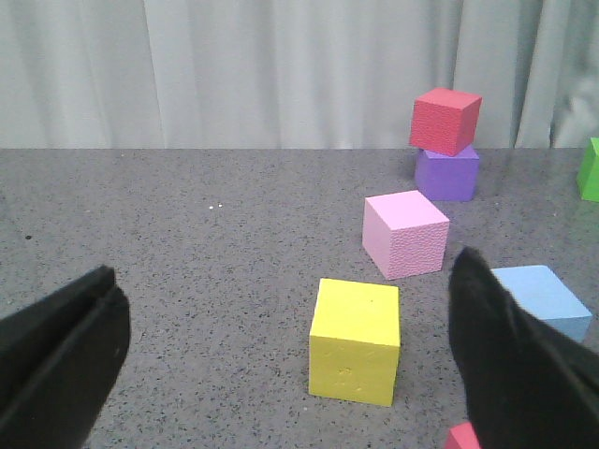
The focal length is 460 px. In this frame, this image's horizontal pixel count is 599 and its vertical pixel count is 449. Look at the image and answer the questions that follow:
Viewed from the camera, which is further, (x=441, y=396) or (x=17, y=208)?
(x=17, y=208)

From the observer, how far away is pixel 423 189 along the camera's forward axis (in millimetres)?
587

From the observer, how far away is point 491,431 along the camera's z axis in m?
0.08

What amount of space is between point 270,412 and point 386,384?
8.4 cm

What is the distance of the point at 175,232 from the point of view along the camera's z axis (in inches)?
20.70

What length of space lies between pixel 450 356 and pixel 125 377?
0.25m

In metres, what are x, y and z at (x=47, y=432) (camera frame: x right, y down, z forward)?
(-0.038, 0.034, 0.070)

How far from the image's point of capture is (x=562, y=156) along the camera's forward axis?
27.20 inches

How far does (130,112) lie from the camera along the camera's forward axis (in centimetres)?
70.6

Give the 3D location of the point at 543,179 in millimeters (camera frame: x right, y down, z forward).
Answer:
(332, -34, 632)

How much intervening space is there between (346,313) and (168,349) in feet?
0.51

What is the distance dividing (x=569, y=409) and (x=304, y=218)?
0.48 m

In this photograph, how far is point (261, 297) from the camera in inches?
16.90

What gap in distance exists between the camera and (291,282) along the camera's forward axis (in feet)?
1.47

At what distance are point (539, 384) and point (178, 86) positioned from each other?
0.68 meters

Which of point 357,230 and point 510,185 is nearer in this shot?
point 357,230

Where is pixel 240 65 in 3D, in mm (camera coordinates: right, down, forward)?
(-87, -201, 667)

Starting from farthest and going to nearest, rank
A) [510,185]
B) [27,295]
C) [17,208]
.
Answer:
[510,185] > [17,208] > [27,295]

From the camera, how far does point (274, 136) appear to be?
0.72 m

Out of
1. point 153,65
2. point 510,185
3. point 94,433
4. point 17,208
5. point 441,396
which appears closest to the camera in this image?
point 94,433

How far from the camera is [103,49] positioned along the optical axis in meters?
0.66

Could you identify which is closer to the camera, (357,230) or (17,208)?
(357,230)

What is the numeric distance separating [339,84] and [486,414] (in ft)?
2.07
